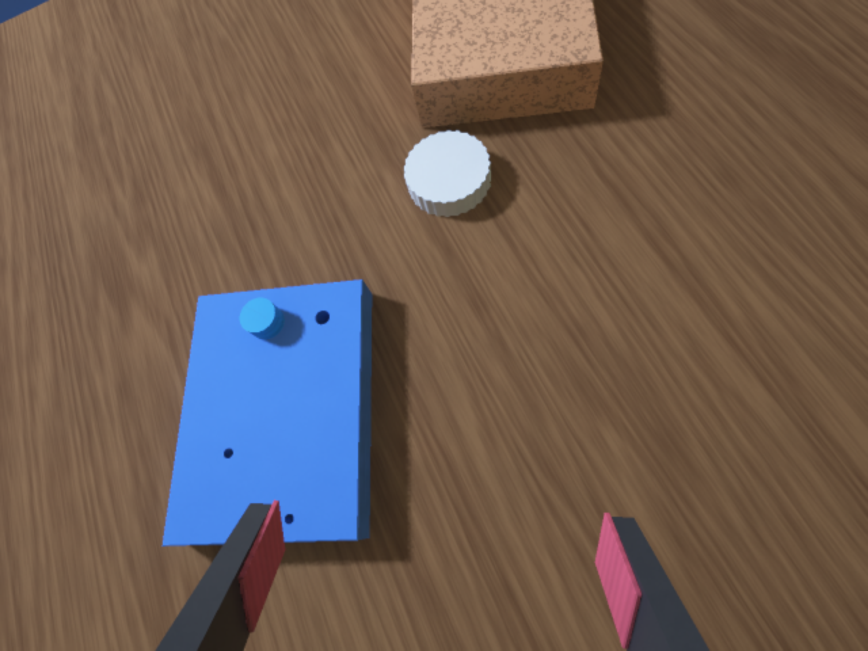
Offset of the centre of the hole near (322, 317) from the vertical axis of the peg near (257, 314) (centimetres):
3 centimetres
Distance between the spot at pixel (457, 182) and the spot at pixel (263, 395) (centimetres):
14 centimetres
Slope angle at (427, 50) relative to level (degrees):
0 degrees
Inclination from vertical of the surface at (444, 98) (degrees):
0 degrees
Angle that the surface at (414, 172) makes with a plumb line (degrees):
89 degrees
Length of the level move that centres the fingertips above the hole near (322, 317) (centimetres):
11 centimetres
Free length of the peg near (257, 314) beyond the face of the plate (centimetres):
1 centimetre
